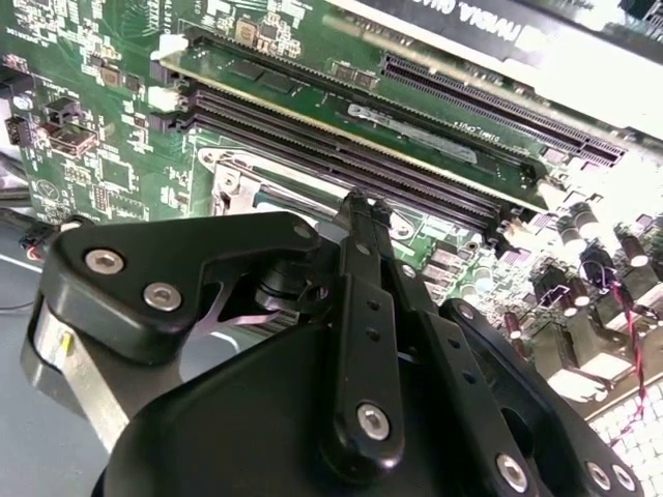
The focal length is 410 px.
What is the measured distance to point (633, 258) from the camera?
162mm

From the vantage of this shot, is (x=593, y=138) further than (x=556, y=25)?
Yes

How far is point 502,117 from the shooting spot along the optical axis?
0.139m

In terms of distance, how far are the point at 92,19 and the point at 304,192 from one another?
10.4 centimetres

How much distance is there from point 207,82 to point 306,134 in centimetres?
4.6

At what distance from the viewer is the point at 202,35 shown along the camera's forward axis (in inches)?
5.67

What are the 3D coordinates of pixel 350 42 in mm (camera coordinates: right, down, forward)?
(7, -71, 142)

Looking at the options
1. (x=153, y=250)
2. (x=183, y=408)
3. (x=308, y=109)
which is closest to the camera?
(x=183, y=408)

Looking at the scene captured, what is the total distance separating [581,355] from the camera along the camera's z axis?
18.6 centimetres

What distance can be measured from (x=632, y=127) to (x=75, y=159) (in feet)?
0.725

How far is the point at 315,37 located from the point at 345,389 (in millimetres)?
124

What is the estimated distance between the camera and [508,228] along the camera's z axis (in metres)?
0.160

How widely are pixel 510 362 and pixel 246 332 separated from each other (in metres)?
0.187

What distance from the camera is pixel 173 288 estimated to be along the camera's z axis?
0.241 feet

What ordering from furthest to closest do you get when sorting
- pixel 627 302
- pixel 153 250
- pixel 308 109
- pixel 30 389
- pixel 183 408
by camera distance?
pixel 30 389 > pixel 627 302 > pixel 308 109 > pixel 153 250 > pixel 183 408

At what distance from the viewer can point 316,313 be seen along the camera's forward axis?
0.100 metres

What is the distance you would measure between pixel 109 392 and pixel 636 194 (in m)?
0.185

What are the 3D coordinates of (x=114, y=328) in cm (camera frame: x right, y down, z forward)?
(-3.5, 1.4, 6.7)

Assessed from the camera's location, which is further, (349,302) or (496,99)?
(496,99)

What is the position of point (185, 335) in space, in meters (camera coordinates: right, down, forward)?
(-0.025, 0.016, 0.071)

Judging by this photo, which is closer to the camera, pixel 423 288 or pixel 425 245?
pixel 423 288

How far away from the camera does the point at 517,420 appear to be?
9.4 centimetres

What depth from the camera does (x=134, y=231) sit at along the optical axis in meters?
0.081
